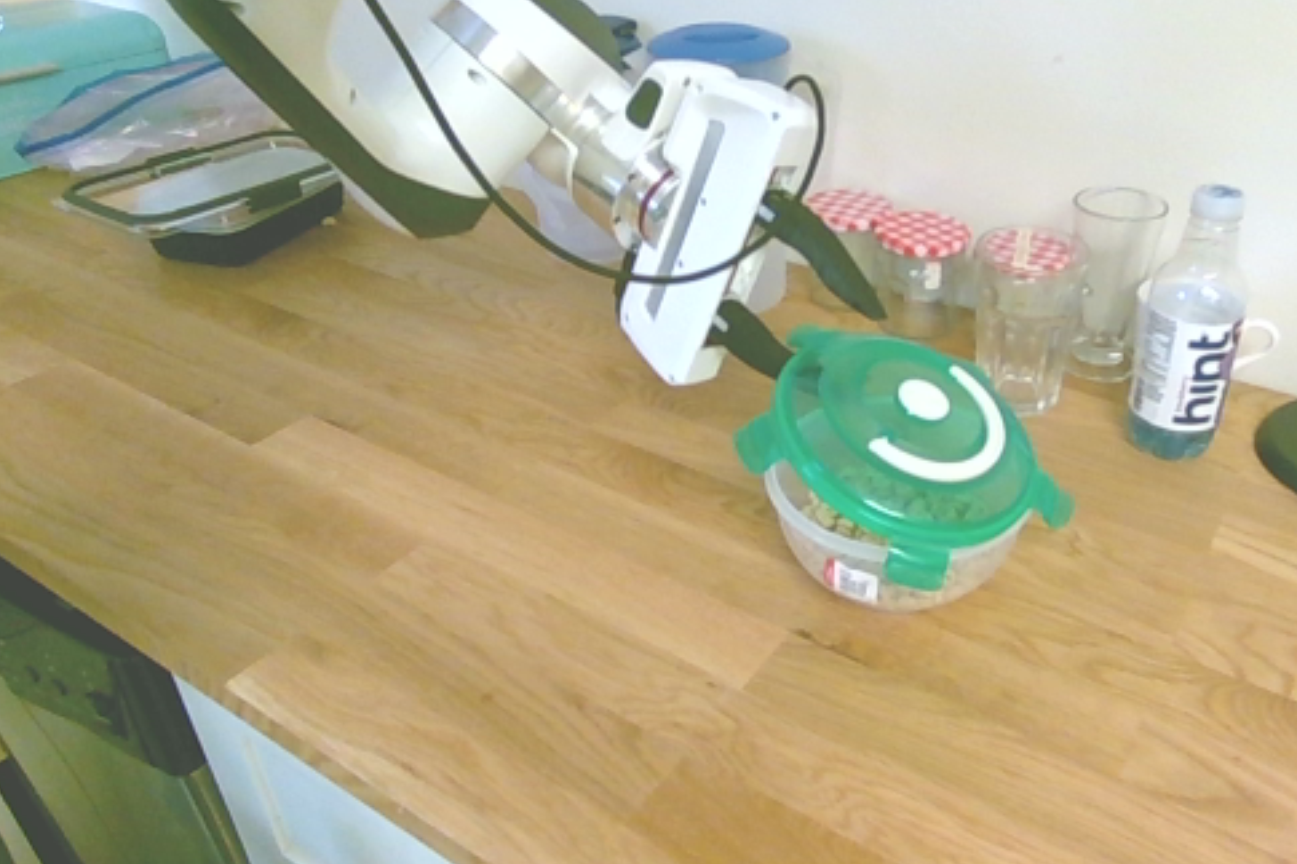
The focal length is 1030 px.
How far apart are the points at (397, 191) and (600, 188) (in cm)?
12.0
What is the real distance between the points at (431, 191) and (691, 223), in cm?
15.2
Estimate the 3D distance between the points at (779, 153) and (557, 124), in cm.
15.0
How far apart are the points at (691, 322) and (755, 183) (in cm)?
10.3
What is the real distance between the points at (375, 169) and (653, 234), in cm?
16.6
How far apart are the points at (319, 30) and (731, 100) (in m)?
0.22
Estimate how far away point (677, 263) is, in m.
0.65
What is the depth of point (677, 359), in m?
0.66
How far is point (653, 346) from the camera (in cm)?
67.6
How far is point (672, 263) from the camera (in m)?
0.66
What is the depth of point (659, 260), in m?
0.66
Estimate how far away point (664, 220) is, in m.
0.65
